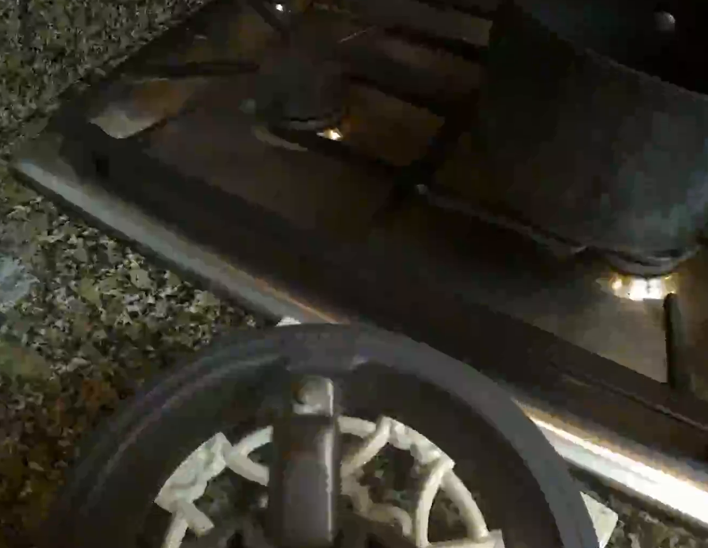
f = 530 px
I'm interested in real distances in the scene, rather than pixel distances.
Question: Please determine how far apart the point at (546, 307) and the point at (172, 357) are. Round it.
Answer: 0.20 metres

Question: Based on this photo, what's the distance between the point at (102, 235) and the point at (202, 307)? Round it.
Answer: 0.09 metres

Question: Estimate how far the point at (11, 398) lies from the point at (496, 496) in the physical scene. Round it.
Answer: 0.24 metres

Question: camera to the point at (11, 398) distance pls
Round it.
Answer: 0.24 metres

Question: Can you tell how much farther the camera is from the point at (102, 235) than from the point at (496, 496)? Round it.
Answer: 0.17 metres

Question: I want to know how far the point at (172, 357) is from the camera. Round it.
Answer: 0.26 metres

